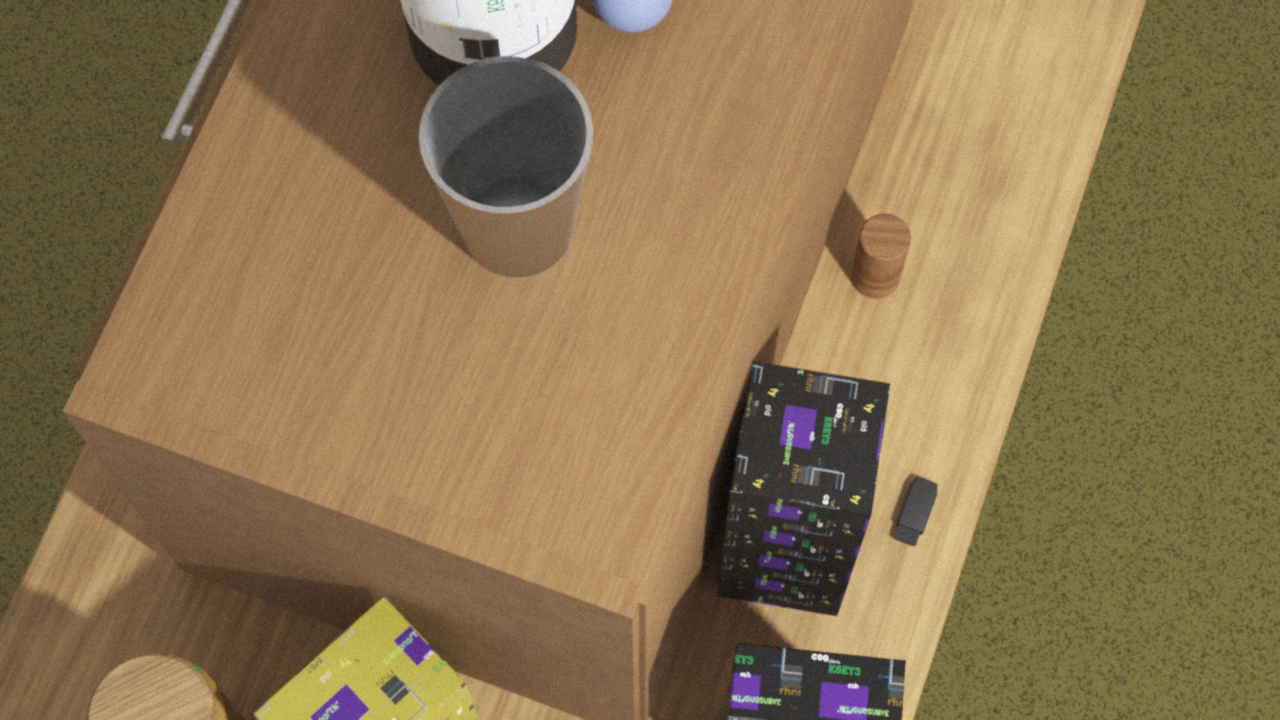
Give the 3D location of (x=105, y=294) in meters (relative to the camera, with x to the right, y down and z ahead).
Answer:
(-0.581, -0.071, 2.460)

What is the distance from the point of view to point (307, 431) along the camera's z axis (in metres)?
1.098

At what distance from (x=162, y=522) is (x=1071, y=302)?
140.8 centimetres

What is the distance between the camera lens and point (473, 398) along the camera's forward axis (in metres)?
1.104

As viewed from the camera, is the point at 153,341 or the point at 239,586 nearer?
the point at 153,341

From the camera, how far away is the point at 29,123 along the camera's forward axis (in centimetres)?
253.2

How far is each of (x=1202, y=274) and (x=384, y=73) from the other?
150.1cm

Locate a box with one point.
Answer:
(802,487)

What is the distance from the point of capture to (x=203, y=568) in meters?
1.348

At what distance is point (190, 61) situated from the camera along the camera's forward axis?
2.558 metres

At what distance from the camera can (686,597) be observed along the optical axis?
1316mm

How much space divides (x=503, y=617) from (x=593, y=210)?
215 mm

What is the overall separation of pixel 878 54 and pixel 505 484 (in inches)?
15.82

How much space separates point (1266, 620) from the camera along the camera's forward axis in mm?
2333

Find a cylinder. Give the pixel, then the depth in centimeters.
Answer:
(880, 256), 138.1 centimeters

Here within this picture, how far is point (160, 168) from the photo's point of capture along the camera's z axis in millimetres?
2512

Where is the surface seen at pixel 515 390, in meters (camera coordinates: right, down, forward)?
(-0.061, 0.015, 1.105)

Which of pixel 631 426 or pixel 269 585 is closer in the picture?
pixel 631 426
